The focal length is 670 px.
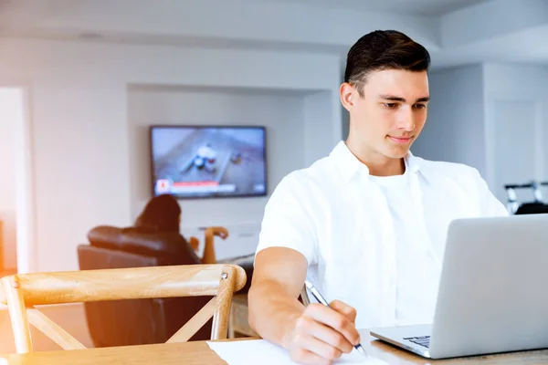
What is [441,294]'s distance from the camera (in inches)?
32.3

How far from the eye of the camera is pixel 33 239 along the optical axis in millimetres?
5969

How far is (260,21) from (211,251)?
7.69 ft

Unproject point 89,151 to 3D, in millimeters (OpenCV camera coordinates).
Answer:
(-1687, -287, 6148)

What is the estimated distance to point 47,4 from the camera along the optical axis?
541 centimetres

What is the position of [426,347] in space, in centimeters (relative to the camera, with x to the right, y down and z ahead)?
(20, 22, 89)

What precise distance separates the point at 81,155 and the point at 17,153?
0.54 metres

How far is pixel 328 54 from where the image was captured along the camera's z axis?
7.05 m

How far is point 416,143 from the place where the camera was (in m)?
8.87

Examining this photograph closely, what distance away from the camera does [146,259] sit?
343cm

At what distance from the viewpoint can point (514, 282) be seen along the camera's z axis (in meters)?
0.85

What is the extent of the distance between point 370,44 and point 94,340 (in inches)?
129

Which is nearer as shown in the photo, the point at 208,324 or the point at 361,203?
the point at 361,203

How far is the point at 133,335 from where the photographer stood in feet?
11.7

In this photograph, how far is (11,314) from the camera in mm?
1145

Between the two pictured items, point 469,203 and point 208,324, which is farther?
point 208,324

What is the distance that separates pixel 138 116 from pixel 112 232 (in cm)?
334

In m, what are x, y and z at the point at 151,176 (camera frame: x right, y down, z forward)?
(-1.26, -0.06, 6.93)

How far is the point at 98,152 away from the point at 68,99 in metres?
0.55

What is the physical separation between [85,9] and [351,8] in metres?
2.44

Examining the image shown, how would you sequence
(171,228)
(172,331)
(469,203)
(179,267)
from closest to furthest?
(179,267) → (469,203) → (172,331) → (171,228)

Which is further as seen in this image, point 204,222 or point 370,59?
point 204,222

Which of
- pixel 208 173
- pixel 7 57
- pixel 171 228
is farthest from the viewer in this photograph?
pixel 208 173
